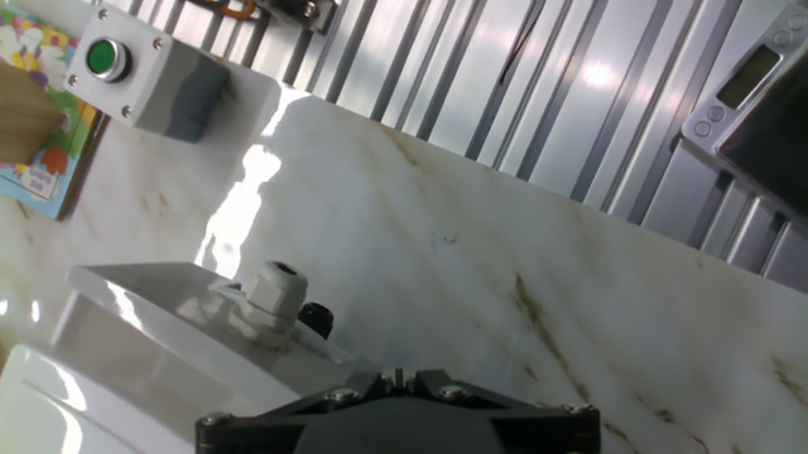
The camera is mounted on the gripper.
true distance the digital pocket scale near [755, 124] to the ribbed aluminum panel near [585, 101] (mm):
105
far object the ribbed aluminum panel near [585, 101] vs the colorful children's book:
colorful children's book
